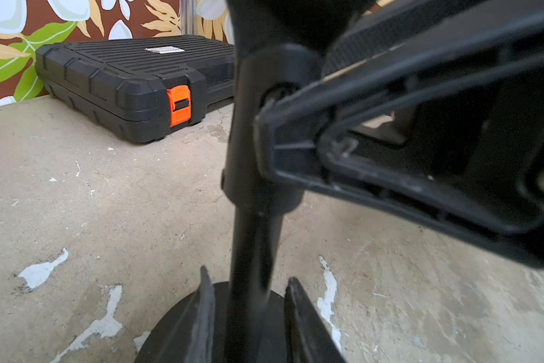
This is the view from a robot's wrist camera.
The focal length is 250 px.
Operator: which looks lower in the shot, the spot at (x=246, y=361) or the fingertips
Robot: The spot at (x=246, y=361) is lower in the shot.
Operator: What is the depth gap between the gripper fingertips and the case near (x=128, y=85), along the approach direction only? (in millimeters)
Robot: About 238 millimetres.
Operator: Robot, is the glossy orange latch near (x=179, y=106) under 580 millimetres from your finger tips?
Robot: yep
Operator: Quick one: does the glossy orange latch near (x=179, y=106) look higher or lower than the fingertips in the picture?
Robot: In the picture, the glossy orange latch near (x=179, y=106) appears higher than the fingertips.
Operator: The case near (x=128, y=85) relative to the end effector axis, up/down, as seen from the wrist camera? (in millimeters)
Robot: Looks like 17 millimetres up.
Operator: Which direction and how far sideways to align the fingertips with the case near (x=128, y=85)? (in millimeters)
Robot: Probably 147 millimetres left.
